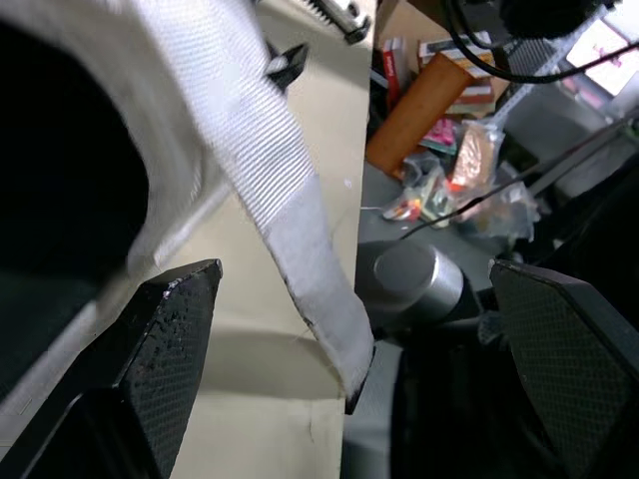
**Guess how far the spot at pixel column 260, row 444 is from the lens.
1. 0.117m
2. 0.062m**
1.

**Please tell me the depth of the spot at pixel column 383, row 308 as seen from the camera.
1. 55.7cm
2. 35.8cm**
2.

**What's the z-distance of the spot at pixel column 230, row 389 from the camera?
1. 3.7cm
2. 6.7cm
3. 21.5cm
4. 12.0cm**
4.

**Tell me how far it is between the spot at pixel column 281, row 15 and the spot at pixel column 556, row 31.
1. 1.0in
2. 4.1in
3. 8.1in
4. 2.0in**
3.

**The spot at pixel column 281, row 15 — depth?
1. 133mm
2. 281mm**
2.

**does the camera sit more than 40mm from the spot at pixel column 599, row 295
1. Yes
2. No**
1.

